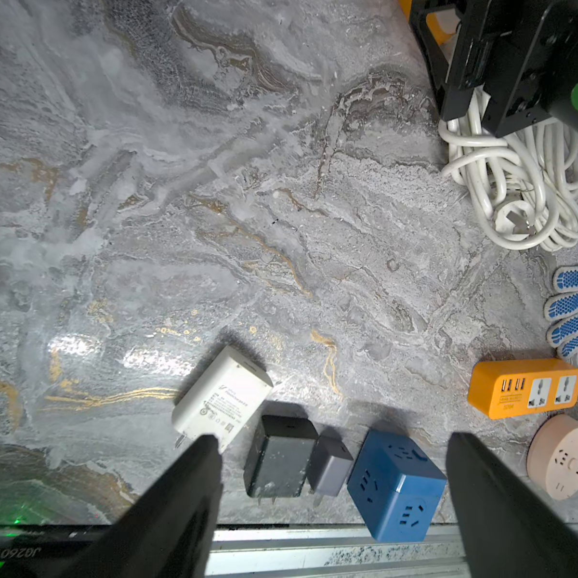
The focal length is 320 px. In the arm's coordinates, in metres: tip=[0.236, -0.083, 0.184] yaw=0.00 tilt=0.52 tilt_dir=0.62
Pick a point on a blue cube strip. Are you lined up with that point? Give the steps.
Blue cube strip: pixel (397, 484)
Spot straight below the gripper: (243, 304)
Gap right in the image ≈ 0.111 m
Gap up in the image ≈ -0.148 m
Image right, in the arm's axes = (cos(yaw), sin(yaw)) = (cos(0.00), sin(0.00)) = (1.000, 0.000)
Image up, in the arm's axes = (-sin(yaw), cos(yaw)) = (0.000, 1.000)
Move = gap right * image right + gap up * image up = 0.111 * (1.000, 0.000) + (-0.148) * (0.000, 1.000) = (0.111, -0.148) m
Goal = tip + move = (0.236, -0.083) + (0.111, -0.148) = (0.347, -0.231) m
Length of the move = sqrt(0.111^2 + (-0.148)^2) = 0.185 m
Lined up (within 0.02 m)? 0.185 >= 0.02, so no
